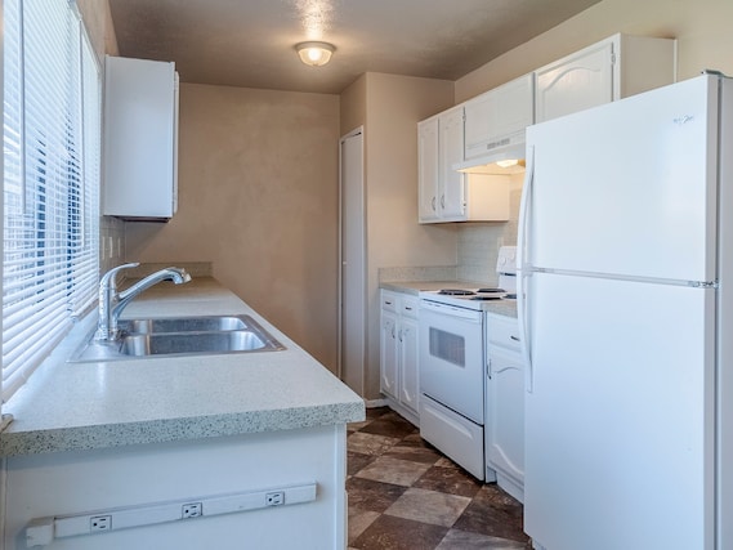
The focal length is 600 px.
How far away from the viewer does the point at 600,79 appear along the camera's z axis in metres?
2.60

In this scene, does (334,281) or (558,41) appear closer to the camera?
(558,41)

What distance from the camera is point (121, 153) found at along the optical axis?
293 centimetres

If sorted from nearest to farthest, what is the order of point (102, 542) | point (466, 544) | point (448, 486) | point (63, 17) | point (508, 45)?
point (102, 542), point (63, 17), point (466, 544), point (448, 486), point (508, 45)

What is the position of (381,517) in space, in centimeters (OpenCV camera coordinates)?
(7, 108, 268)

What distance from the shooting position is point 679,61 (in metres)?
2.60

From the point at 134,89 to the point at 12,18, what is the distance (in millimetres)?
1842

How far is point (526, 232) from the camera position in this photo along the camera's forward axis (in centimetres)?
225

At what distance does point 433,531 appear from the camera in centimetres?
255

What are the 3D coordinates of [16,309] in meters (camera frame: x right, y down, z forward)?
(-0.73, 0.07, 1.28)

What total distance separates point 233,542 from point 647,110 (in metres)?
1.58

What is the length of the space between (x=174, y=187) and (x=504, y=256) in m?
1.98

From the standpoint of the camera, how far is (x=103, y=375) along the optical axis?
140 cm

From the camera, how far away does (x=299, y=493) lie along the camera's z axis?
1.16m

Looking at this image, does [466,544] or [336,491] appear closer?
[336,491]

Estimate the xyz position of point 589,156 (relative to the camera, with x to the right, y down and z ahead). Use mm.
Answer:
(736, -391, 1958)

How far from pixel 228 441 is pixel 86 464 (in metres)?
0.24

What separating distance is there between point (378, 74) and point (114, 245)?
2166 millimetres

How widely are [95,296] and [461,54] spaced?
2.66m

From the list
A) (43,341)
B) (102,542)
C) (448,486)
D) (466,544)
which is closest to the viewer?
(102,542)

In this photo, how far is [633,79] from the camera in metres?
2.53

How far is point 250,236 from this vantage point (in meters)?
4.93

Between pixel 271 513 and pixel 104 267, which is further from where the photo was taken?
pixel 104 267
